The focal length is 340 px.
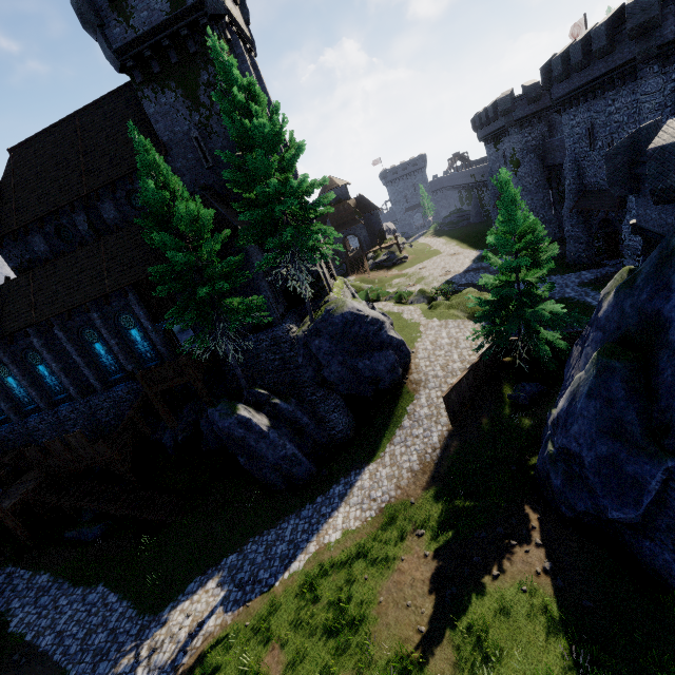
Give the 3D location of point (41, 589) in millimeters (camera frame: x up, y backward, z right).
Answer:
(-13462, -18062, -15833)

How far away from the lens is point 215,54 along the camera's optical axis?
14.4 meters

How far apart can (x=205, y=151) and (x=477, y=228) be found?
55.5 metres

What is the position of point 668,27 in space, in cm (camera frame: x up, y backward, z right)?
(1758, -1917, 1878)

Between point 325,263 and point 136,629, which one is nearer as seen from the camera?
point 136,629

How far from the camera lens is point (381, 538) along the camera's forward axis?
14812 mm

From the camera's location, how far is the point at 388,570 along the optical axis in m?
13.5

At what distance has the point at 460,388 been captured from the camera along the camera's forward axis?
17984 millimetres

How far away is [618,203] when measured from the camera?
2512cm

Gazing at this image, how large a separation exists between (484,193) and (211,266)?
6155 centimetres

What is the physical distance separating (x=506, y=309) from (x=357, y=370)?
9192 mm

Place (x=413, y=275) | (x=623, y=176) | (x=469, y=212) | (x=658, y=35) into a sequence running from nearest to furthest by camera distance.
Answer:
(x=623, y=176) → (x=658, y=35) → (x=413, y=275) → (x=469, y=212)

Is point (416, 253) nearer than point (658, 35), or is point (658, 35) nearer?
point (658, 35)

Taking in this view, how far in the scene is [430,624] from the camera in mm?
11273

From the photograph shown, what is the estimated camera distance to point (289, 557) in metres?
15.7

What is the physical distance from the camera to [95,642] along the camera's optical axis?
1515 centimetres

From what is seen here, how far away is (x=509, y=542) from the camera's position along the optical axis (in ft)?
41.4

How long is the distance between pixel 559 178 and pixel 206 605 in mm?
49329

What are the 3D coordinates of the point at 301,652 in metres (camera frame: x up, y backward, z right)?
(-11.22, -12.02, -1.30)

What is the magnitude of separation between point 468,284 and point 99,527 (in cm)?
3791

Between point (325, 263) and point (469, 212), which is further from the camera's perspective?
point (469, 212)

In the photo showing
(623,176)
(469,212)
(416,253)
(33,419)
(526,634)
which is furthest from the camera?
(469,212)

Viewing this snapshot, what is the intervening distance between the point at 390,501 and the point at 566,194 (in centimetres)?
3195
